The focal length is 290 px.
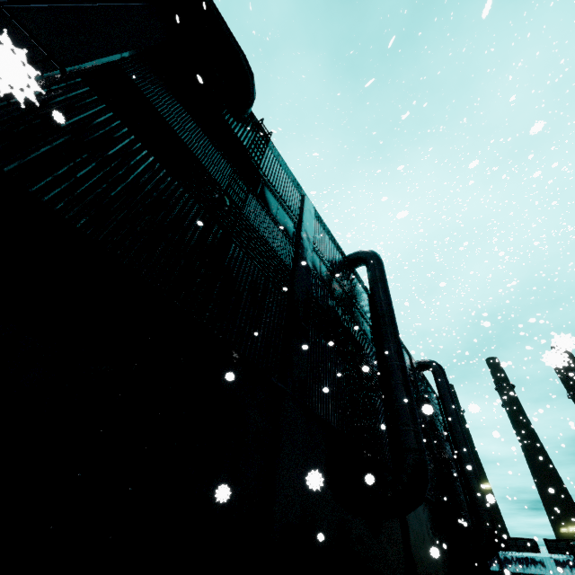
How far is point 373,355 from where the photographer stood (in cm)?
1489

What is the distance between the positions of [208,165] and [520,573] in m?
70.9

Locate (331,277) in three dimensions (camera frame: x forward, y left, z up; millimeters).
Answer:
(14102, -2181, 507)

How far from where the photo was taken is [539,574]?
142 feet

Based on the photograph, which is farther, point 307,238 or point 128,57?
point 307,238

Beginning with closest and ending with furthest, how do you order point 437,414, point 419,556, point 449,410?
1. point 419,556
2. point 449,410
3. point 437,414

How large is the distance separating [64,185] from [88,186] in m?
0.38

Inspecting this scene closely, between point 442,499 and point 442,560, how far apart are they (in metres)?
4.00

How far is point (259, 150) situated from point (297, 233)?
3414 millimetres

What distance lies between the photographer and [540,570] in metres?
44.3

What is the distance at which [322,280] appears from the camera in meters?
12.4

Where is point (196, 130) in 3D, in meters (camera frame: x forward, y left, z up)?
(8.12, 2.57, 4.43)

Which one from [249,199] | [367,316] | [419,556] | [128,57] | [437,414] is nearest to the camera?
[128,57]

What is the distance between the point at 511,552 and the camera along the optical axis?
51.1 meters

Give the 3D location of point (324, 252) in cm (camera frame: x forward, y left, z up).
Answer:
(1409, -183, 169)

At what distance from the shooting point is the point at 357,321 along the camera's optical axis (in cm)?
1505

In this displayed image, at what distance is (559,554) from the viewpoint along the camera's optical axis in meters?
48.8

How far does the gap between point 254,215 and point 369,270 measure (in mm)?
8544

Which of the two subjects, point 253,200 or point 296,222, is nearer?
point 253,200

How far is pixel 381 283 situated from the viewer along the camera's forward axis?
1460 centimetres

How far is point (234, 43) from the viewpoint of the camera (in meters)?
9.19

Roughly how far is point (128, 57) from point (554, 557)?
7963cm

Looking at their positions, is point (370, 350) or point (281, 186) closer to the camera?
point (281, 186)
